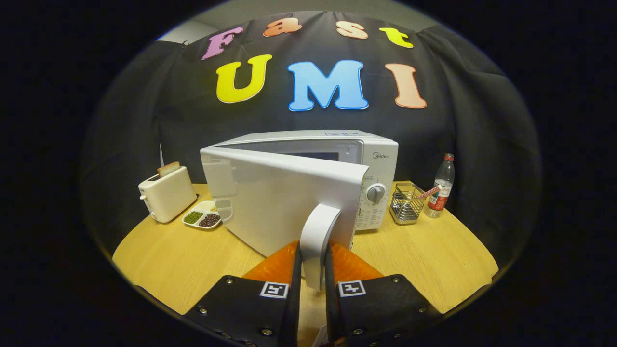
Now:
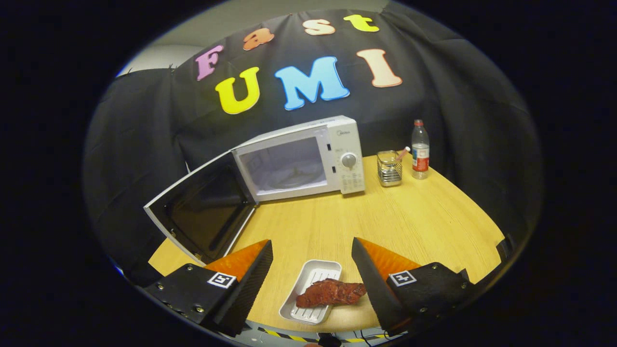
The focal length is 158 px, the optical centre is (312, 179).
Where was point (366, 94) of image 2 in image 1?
[385, 111]
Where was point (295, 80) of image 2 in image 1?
[309, 78]
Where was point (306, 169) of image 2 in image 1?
hidden
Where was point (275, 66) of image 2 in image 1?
[292, 59]
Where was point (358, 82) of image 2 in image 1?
[380, 95]
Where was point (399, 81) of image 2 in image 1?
[423, 104]
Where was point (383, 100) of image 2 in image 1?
[402, 121]
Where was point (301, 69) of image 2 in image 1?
[321, 67]
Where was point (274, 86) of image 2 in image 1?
[283, 79]
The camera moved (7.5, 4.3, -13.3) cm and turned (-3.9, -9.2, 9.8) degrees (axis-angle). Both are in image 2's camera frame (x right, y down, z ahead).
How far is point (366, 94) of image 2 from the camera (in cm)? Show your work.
Match in image 1: (385, 111)
Lens distortion: too large to triangulate
Depth by eye ≈ 61.8 cm
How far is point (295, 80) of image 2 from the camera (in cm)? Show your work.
Match in image 1: (309, 78)
Lens distortion: too large to triangulate
Depth by eye ≈ 65.5 cm
